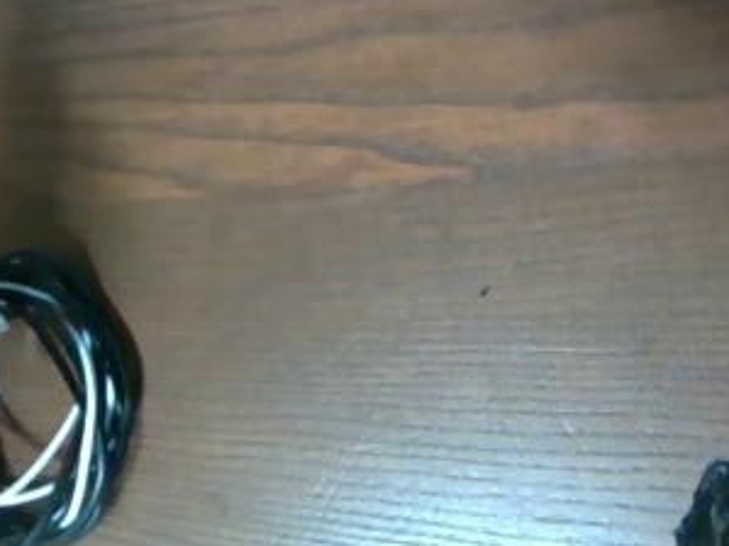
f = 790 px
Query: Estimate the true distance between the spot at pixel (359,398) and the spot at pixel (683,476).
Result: 104 millimetres or so.
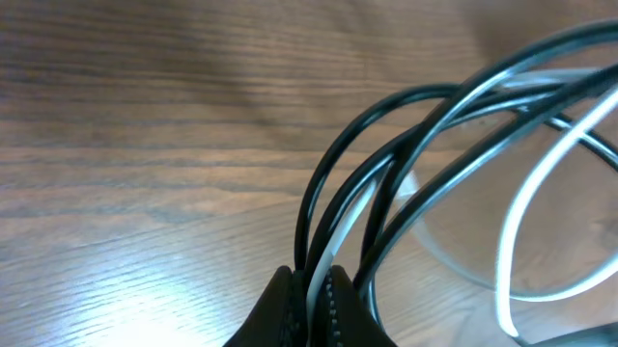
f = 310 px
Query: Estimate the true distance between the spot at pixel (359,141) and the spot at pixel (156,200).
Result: 164 millimetres or so.
